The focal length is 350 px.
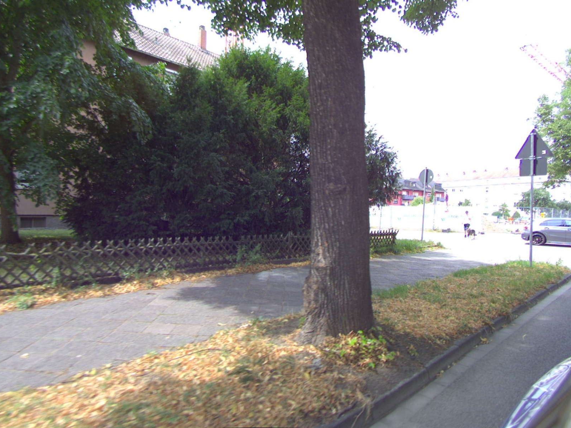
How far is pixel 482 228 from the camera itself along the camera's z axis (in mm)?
27487

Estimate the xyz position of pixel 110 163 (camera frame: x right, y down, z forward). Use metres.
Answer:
(-4.28, -1.18, 8.32)

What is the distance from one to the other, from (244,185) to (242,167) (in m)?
0.80

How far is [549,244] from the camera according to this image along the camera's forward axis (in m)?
19.0

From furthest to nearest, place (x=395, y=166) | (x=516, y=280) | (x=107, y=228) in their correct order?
(x=395, y=166)
(x=107, y=228)
(x=516, y=280)

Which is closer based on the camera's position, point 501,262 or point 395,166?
point 501,262

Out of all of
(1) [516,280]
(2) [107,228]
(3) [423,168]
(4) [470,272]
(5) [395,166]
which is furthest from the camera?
(3) [423,168]

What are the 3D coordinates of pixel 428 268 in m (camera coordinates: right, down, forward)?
(3.42, 1.26, 8.84)

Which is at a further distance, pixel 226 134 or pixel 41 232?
pixel 41 232

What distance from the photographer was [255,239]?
25.8ft

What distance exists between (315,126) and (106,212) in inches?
255

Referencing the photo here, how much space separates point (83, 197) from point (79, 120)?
2180 millimetres

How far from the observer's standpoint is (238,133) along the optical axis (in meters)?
9.52

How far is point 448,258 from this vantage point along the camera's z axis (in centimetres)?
1082

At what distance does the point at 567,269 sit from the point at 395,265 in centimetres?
447

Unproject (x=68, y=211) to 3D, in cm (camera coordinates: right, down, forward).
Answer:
(-702, -8, 1097)

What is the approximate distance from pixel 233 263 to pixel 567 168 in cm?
3623

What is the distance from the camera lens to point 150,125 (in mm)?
8070

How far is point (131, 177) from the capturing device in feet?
28.6

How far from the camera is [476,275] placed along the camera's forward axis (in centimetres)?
776

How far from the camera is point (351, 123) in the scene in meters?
3.31

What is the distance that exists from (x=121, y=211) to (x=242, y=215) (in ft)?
9.56

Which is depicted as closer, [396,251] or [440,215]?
[396,251]
